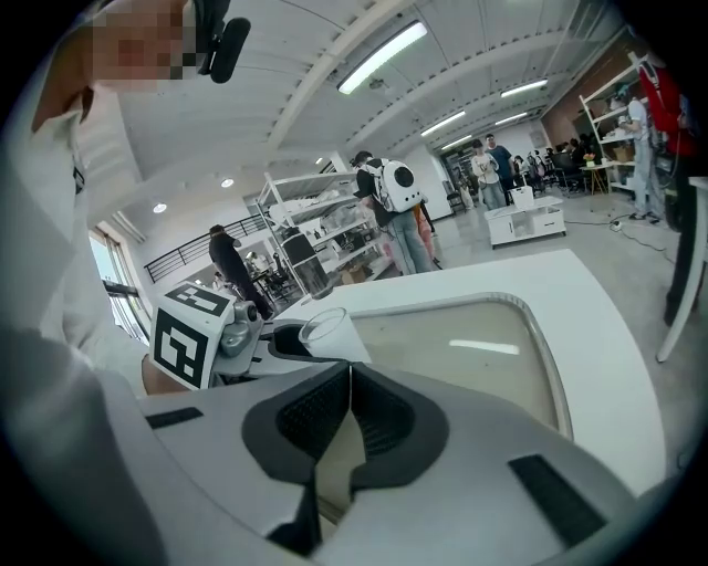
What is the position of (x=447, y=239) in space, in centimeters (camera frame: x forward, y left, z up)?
(308.8, -192.3, 83.8)

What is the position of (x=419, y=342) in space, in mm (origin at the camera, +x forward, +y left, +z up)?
(191, -83, -76)

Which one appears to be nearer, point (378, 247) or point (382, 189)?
point (382, 189)

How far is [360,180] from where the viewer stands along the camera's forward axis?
4.517 feet

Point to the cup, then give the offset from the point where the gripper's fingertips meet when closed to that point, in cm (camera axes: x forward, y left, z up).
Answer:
(315,327), offset (7.2, 3.4, 0.0)

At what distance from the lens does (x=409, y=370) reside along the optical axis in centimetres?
16.1

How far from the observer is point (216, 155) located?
1.617 metres

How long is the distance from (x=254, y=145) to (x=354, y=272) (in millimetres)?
2591

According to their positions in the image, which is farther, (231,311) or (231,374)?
(231,311)

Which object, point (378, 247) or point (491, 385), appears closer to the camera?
point (491, 385)

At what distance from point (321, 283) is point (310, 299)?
0.117 meters

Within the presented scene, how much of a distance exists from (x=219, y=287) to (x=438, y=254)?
539.6 centimetres

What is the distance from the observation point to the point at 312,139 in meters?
2.685

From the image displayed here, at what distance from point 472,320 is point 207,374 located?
279mm

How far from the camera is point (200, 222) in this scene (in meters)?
5.169

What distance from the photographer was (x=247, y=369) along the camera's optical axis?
0.116 m

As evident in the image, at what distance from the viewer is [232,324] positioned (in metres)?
0.143

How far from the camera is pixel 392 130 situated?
11.382 feet
